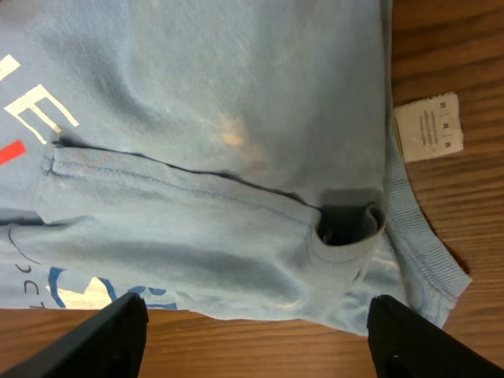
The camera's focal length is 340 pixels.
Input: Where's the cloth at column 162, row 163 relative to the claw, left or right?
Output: Left, I think.
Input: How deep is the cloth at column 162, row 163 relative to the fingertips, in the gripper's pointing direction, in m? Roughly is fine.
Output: Roughly 0.08 metres ahead of the tips.
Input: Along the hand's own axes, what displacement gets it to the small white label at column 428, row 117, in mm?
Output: The gripper should go 69 millimetres right, 40 millimetres up and 64 millimetres forward.
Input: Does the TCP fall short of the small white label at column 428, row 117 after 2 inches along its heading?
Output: Yes
